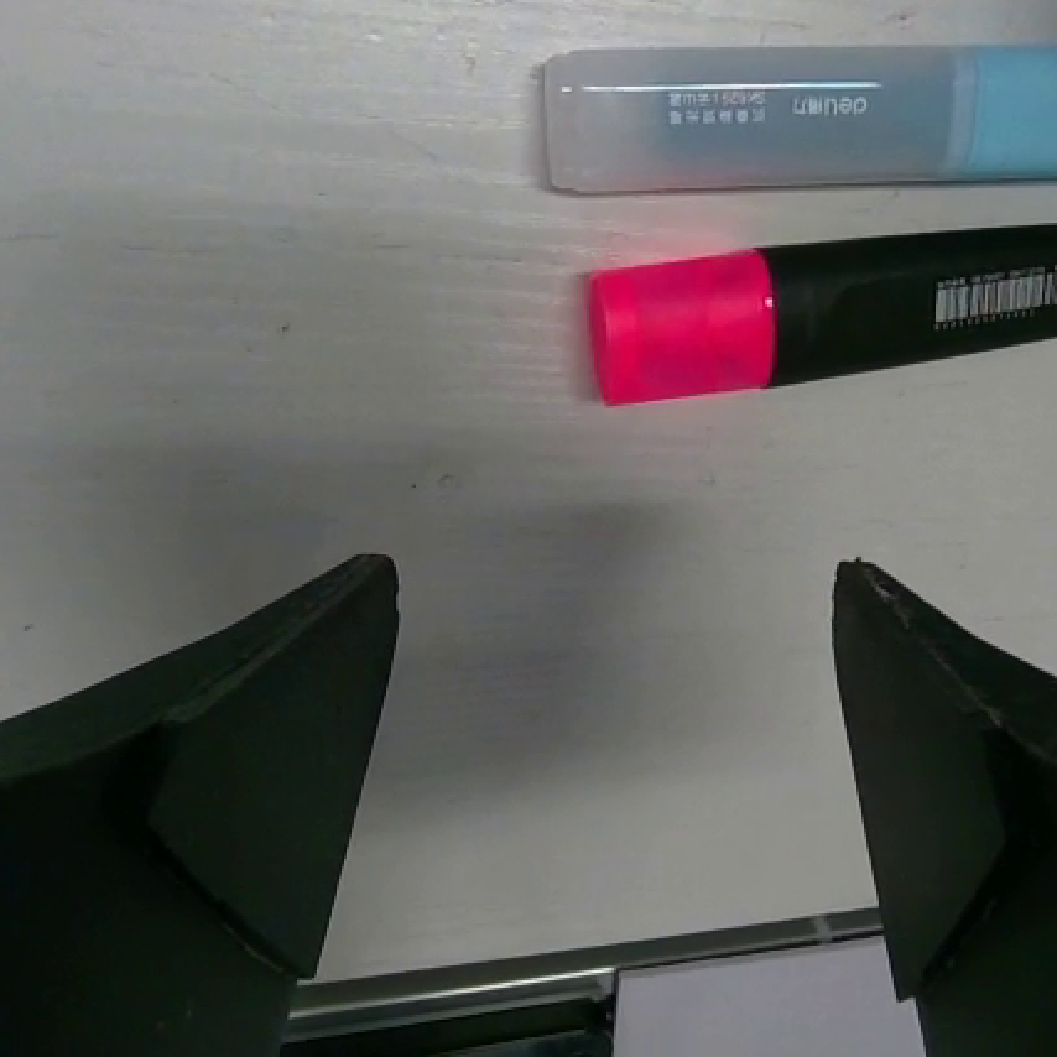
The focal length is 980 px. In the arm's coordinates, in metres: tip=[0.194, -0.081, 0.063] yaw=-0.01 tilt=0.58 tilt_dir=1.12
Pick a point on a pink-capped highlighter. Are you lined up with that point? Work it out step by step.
Pink-capped highlighter: pixel (837, 315)
Where the gripper would land: (548, 462)
Error right in the picture ≈ 0.054 m
Error up in the picture ≈ 0.032 m
Picture right, in the arm's axes = (cos(yaw), sin(yaw)) = (cos(-0.01), sin(-0.01)) = (1.000, -0.010)
Picture up, in the arm's axes = (-sin(yaw), cos(yaw)) = (0.010, 1.000)
Move = error right × picture right + error up × picture up = 0.054 × (1.000, -0.010) + 0.032 × (0.010, 1.000) = (0.054, 0.031) m
Target = tip + move = (0.194, -0.081) + (0.054, 0.031) = (0.248, -0.050) m
Distance to move = √(0.054² + 0.031²) = 0.062 m
Lined up (within 0.02 m)? 0.062 ≥ 0.02, so no
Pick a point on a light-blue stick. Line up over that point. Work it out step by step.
Light-blue stick: pixel (862, 117)
Where the gripper would land: (548, 462)
Error right in the picture ≈ 0.055 m
Error up in the picture ≈ 0.067 m
Picture right, in the arm's axes = (cos(yaw), sin(yaw)) = (cos(-0.01), sin(-0.01)) = (1.000, -0.010)
Picture up, in the arm's axes = (-sin(yaw), cos(yaw)) = (0.010, 1.000)
Move = error right × picture right + error up × picture up = 0.055 × (1.000, -0.010) + 0.067 × (0.010, 1.000) = (0.056, 0.066) m
Target = tip + move = (0.194, -0.081) + (0.056, 0.066) = (0.250, -0.015) m
Distance to move = √(0.056² + 0.066²) = 0.087 m
Lined up already (within 0.02 m)? 0.087 ≥ 0.02, so no
